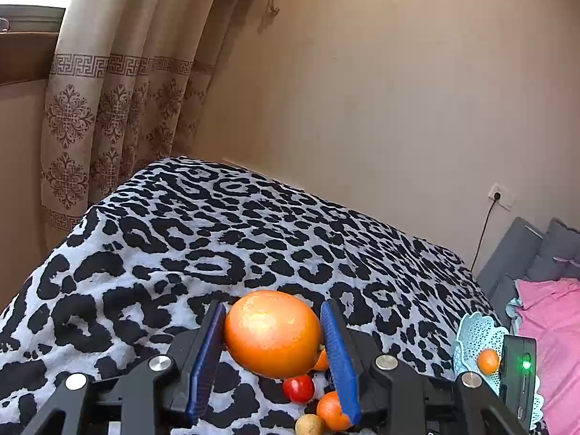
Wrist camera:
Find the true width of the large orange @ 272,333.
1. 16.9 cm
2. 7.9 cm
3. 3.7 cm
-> 3
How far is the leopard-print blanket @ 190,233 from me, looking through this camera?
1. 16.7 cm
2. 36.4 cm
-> 2
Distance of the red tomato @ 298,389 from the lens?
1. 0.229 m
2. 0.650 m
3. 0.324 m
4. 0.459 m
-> 1
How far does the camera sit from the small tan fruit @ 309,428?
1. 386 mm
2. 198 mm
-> 2
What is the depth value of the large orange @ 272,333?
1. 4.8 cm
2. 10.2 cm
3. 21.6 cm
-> 2
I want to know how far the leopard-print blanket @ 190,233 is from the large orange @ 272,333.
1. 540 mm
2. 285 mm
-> 2
